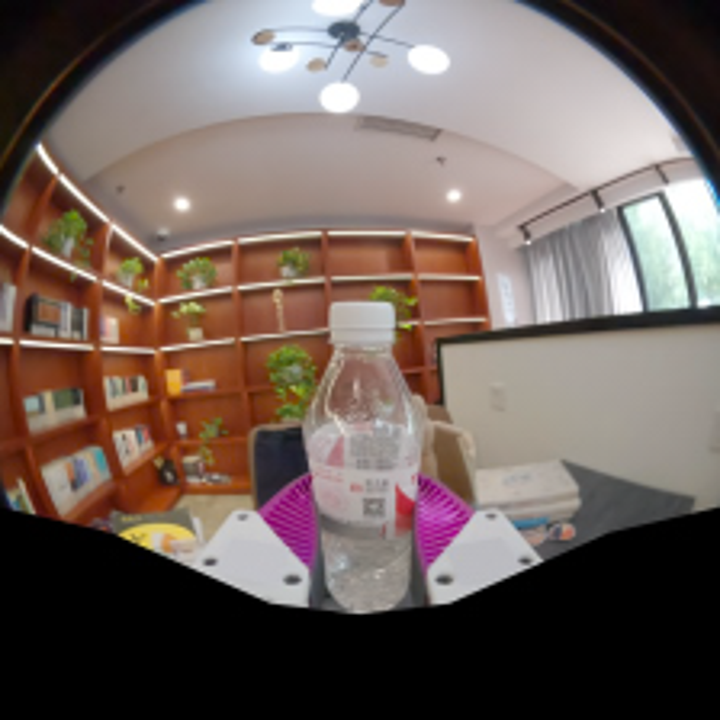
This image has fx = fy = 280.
### How long would a straight line from the point at <503, 168> to the pale partition panel at <580, 393> be? Report lengths in m. Answer in a sentence.
The segment joining the point at <503, 168> and the pale partition panel at <580, 393> has a length of 1.83 metres.

### Compute the norm of the vector from the point at <245, 300> to the point at <149, 351>. Report lengths in m. Answer in a sentence.
As the crow flies, the point at <245, 300> to the point at <149, 351> is 1.00 metres.

### From this vantage point, how far off is the pale partition panel at <580, 393>? Report lengths in m. Answer in a sentence.
Along the camera's viewing axis, the pale partition panel at <580, 393> is 0.60 metres out.

### Report the point-to-point distance between the point at <306, 380> and the point at <216, 300>. Report lengths in m. Answer in a sentence.
Measured point to point, the point at <306, 380> and the point at <216, 300> are 1.12 metres apart.

### is the point at <245, 300> further away than 1 metre from cam
Yes or no?
yes

